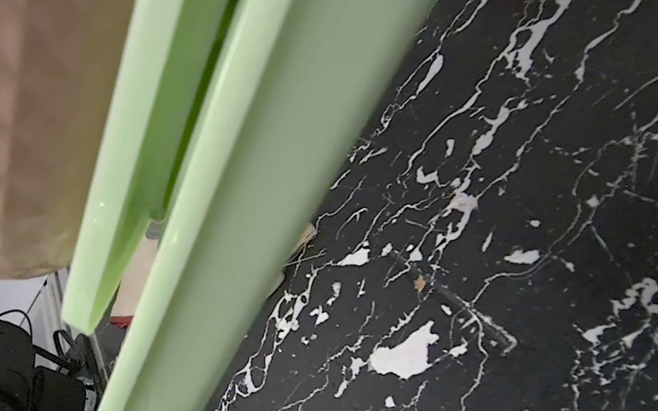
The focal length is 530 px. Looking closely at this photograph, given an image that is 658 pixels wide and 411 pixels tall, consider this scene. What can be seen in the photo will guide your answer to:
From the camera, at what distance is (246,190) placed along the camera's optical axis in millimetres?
75

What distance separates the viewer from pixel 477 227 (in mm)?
327

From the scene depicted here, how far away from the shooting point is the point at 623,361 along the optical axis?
0.259m

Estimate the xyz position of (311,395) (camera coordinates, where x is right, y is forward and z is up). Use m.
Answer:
(-0.012, 0.340, -0.113)

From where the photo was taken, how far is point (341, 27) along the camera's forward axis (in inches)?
2.62

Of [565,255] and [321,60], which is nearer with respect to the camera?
[321,60]

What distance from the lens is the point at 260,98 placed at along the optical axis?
2.70 inches

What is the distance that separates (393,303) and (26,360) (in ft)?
1.115

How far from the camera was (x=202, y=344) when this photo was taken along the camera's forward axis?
3.53 inches

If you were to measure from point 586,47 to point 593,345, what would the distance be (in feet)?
0.498

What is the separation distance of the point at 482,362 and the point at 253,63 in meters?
0.255

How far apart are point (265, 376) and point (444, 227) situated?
149 millimetres

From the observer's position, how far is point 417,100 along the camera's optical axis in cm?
40.1

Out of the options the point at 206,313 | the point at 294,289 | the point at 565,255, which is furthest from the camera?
the point at 294,289

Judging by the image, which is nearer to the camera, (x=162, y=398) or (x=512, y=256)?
(x=162, y=398)

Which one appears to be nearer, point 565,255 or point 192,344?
point 192,344

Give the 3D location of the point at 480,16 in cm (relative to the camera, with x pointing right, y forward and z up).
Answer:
(8.8, 39.8, 11.1)

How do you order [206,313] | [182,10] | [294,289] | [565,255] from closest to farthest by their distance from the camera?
[182,10]
[206,313]
[565,255]
[294,289]

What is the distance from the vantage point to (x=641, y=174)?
0.292 metres

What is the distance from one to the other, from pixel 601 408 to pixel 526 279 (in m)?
0.063

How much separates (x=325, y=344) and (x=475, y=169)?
131 millimetres

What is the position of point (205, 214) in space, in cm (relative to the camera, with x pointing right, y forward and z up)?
(-1.8, 7.5, -0.1)

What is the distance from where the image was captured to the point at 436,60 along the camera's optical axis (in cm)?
40.5
